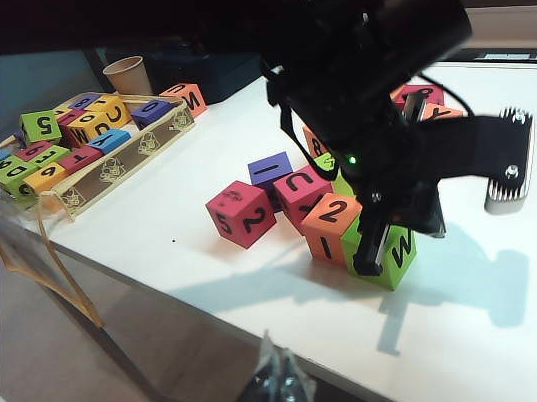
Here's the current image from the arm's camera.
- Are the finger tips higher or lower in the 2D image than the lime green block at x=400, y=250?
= Lower
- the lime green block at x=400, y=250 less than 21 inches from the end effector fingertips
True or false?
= True
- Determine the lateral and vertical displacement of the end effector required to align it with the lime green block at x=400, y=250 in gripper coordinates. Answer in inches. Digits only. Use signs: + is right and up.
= 3.0, -7.2
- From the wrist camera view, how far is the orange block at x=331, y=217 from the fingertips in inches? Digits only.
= 13.8
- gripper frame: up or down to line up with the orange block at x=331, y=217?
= down
